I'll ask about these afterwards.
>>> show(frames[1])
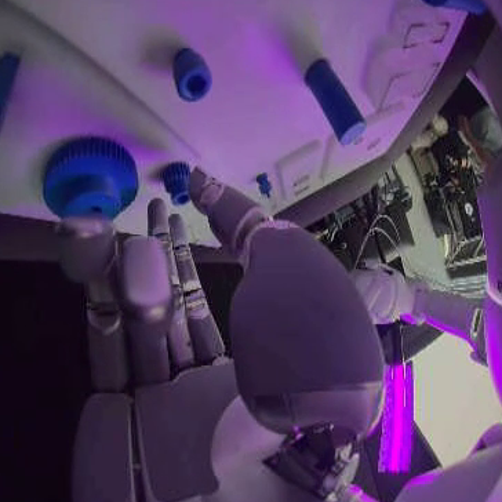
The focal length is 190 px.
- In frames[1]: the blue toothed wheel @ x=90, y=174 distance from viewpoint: 72 mm.
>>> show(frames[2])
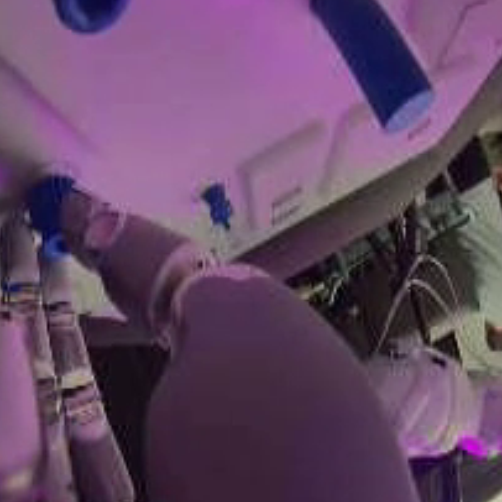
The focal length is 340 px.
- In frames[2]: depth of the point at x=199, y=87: 112 mm.
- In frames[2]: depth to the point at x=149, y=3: 73 mm.
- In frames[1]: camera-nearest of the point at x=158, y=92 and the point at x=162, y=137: The point at x=158, y=92.
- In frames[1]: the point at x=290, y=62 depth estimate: 79 mm.
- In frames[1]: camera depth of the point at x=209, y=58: 62 mm.
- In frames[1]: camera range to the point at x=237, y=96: 89 mm.
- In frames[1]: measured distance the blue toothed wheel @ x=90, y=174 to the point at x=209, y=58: 76 mm.
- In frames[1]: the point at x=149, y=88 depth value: 61 mm.
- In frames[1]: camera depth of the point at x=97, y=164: 71 mm.
